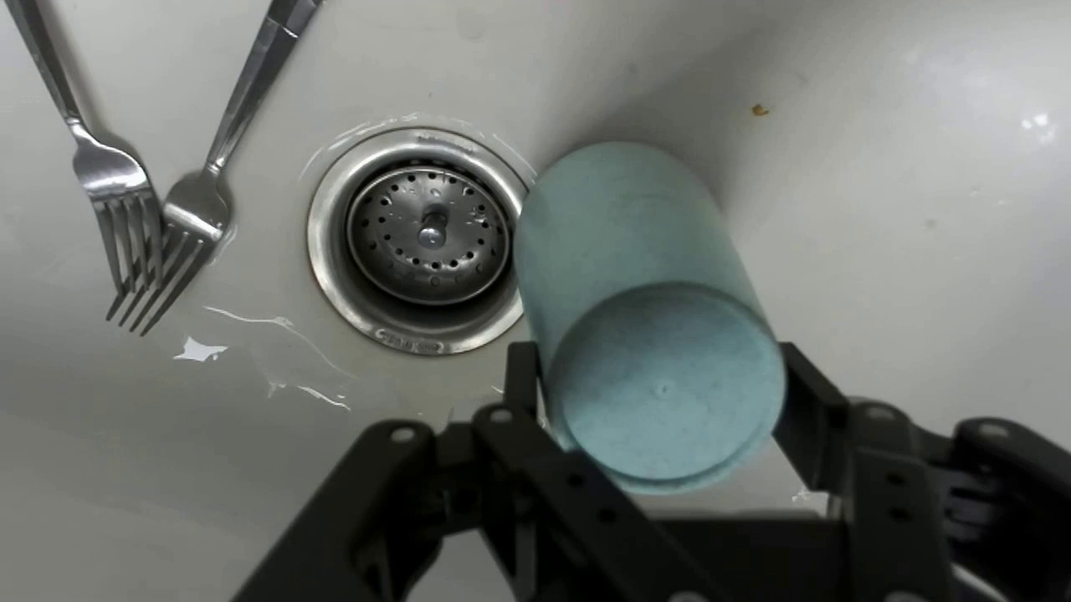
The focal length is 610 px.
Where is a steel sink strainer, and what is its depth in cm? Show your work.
Position in the image: (414, 211)
Opposite edges: (411, 352), (420, 128)
Span in pixels = sqrt((420 - 411)**2 + (352 - 128)**2) = 224 px
Real span ~ 12.1 cm
Distance = focal length * real span / span in pixels = 610 * 12.1 / 224 = 33.0 cm
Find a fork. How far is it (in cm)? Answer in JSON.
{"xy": [110, 172], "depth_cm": 28.0}
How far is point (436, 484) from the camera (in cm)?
11.4
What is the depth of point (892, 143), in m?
0.293
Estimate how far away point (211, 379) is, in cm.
33.9
